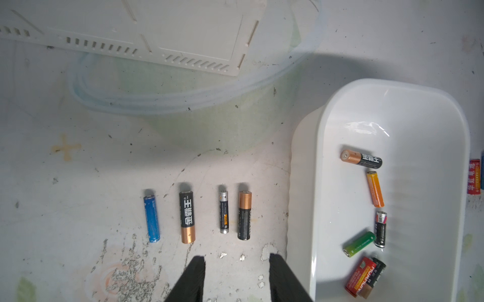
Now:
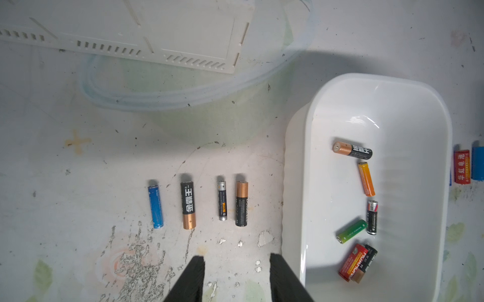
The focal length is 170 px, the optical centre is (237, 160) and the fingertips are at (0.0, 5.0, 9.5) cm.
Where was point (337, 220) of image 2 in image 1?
[345, 232]
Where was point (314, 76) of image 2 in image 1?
[322, 80]
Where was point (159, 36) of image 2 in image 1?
[157, 34]
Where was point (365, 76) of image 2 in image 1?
[380, 82]
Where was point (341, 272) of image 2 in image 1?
[348, 287]
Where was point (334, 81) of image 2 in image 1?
[348, 86]
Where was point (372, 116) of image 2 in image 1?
[383, 123]
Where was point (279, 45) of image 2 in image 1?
[286, 47]
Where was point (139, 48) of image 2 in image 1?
[135, 46]
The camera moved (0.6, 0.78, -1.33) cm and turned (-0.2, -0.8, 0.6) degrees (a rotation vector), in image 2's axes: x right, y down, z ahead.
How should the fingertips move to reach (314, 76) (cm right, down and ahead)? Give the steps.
Same point in image 1: (322, 80)
Lens distortion: small
Corrected for the turn = (322, 80) rotated by (0.2, 0.8, -0.6) degrees = (324, 78)
Disparity in x = 324 − 314 = 10 px
Pixels from centre = 324 − 237 = 87 px
Depth = (focal length × move right − pixels from centre × move ahead) / disparity = (170 × 0.6 − 87 × (-1.33)) / 10 = (102 − (-115.71)) / 10 = 217.71 / 10 = 21.8 cm
Right of the camera ≈ 9.9 cm
Down from the camera ≈ -10.1 cm
From the fingertips = (right, down, depth) − fingertips = (9.9, -10.1, 21.8) − (0.0, 5.0, 9.5) = (9.9, -15.1, 12.3) cm
Between the fingers? no
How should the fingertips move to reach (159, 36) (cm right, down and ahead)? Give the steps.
Same point in image 1: (157, 34)
Lens distortion: small
Corrected for the turn = (157, 34) rotated by (0.2, 0.8, -0.6) degrees = (158, 35)
Disparity in x = 158 − 159 = -1 px, too small to triangulate
Depth by eye ≈ 14.0 cm
Right of the camera ≈ -6.4 cm
Down from the camera ≈ -9.6 cm
From the fingertips = (right, down, depth) − fingertips = (-6.4, -9.6, 14.0) − (0.0, 5.0, 9.5) = (-6.4, -14.6, 4.5) cm
Between the fingers? no
